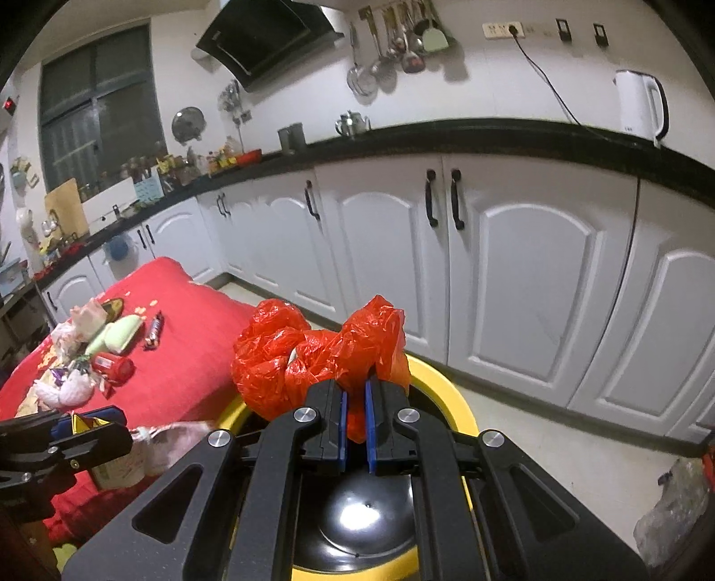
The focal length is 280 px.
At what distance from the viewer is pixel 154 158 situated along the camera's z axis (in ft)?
5.156

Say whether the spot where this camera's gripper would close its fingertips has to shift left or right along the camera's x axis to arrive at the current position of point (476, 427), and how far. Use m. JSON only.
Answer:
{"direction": "right", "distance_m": 0.105}

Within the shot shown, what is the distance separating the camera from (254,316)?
162mm

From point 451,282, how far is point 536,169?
1.089ft

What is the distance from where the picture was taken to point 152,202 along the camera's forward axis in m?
1.602

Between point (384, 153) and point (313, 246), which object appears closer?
point (384, 153)

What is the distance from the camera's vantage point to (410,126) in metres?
0.997

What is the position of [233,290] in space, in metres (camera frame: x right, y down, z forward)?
(-0.809, -0.021, 1.700)

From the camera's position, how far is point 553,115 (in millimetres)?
600

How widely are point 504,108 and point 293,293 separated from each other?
117.3cm

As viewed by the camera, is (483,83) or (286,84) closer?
(483,83)

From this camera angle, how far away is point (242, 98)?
5.135 feet

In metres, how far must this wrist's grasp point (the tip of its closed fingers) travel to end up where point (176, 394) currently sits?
0.231

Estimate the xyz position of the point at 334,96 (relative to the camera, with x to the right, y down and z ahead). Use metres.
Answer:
(-0.105, -0.998, 1.128)

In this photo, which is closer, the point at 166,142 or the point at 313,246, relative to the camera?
the point at 313,246

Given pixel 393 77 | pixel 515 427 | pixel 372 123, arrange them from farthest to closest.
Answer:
pixel 372 123
pixel 393 77
pixel 515 427

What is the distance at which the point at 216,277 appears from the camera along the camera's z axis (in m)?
1.751

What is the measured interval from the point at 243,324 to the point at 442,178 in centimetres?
45.4

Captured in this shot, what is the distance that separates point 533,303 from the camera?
0.496 m

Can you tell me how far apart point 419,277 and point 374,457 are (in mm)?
645

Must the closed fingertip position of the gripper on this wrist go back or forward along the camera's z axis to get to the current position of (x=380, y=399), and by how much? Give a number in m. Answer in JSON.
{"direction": "back", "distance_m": 0.041}

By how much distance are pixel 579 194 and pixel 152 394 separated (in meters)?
0.679

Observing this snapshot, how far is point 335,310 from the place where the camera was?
1050 mm

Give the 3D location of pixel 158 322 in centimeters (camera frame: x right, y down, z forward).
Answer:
(-30.6, 4.4, 34.4)

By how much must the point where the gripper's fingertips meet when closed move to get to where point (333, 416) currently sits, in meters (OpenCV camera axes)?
(-0.008, 0.002, -0.050)

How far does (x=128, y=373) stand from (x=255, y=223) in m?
0.976

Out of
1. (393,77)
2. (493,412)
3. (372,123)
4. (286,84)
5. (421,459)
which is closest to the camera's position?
(421,459)
